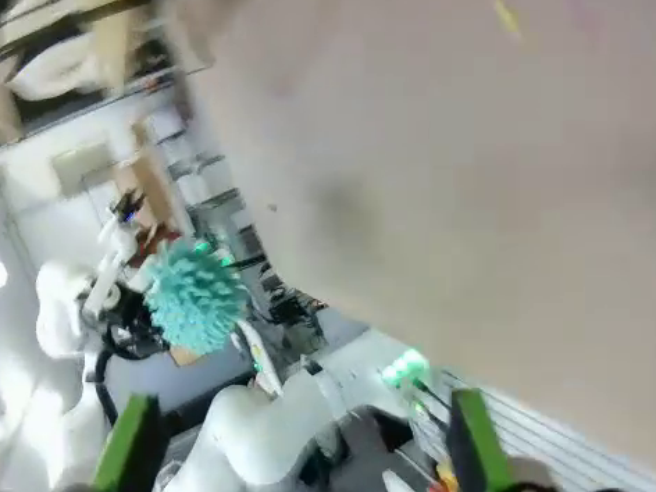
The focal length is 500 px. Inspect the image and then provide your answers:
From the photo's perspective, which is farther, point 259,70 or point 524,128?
point 259,70

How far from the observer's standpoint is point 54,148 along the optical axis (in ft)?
16.849

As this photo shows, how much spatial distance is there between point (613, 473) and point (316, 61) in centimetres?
59.4

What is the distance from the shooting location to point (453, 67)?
314mm

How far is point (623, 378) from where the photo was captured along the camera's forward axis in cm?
28.1

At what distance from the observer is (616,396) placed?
29.2cm

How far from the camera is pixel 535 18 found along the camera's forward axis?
0.777 ft

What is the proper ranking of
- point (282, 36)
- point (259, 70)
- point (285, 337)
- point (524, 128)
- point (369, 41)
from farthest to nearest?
point (285, 337) → point (259, 70) → point (282, 36) → point (369, 41) → point (524, 128)

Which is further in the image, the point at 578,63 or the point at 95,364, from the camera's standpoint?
the point at 95,364

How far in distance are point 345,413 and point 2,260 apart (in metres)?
4.727

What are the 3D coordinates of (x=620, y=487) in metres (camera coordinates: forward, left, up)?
(0.506, -0.375, -0.297)

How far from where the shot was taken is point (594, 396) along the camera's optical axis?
0.313 m

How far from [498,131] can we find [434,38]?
7.7 centimetres

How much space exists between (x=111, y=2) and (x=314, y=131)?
271 millimetres

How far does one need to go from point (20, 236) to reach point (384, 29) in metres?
5.948

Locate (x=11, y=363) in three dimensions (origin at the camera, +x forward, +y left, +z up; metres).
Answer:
(3.427, 2.558, -0.942)

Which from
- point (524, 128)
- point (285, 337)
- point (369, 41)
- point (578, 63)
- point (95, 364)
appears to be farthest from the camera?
point (285, 337)

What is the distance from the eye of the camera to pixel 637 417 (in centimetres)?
27.7

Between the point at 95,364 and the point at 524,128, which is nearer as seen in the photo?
the point at 524,128

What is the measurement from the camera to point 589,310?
0.293 meters

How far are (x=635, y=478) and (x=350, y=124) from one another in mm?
522

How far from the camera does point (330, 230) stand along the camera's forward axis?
2.139 feet

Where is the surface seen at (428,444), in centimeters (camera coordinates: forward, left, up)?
(102.2, -22.4, -42.9)
